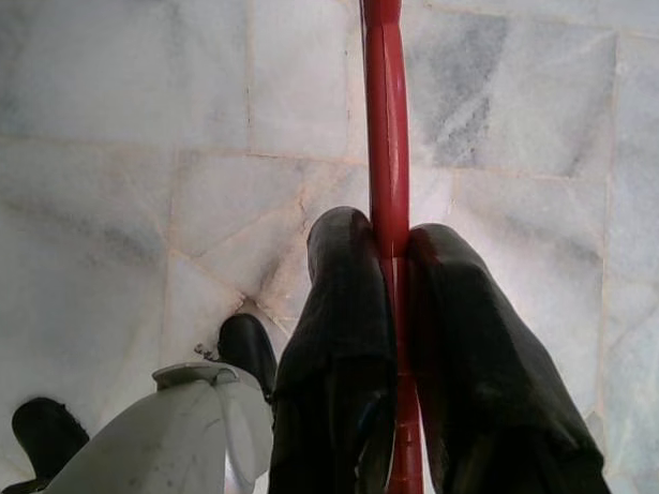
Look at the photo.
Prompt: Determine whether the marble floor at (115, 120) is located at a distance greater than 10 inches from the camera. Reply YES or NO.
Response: YES.

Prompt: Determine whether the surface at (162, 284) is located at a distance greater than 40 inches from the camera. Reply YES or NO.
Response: NO.

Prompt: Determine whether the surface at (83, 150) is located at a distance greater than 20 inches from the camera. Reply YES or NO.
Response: YES.

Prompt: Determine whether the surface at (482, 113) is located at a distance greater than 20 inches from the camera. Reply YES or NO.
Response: YES.

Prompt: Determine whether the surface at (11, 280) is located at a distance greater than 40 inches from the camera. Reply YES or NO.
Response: NO.

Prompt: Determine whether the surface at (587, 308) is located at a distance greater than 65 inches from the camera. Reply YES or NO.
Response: NO.

